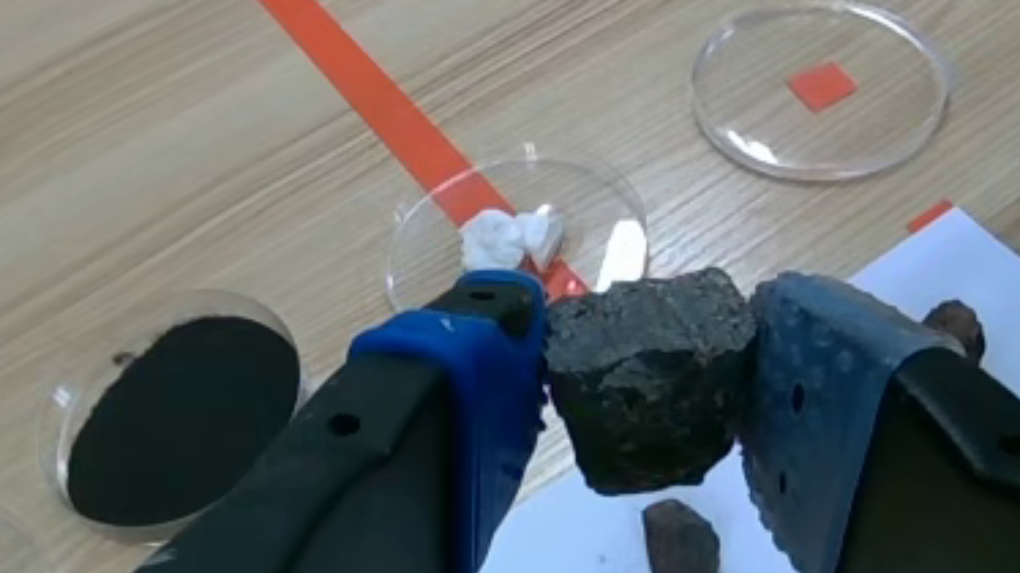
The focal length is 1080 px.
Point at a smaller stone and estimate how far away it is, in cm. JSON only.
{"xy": [683, 538], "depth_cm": 28.4}
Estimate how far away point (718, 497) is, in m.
0.31
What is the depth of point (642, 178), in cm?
38.6
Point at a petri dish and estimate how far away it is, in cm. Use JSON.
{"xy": [822, 88], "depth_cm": 39.9}
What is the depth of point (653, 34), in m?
0.43
